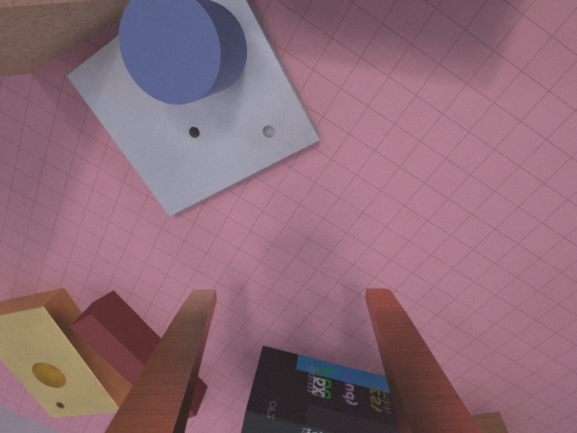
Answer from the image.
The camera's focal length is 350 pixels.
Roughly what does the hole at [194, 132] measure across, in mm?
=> 5
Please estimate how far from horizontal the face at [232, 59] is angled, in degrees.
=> 90
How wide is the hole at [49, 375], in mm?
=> 24
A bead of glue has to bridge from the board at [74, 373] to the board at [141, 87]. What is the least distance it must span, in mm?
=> 101
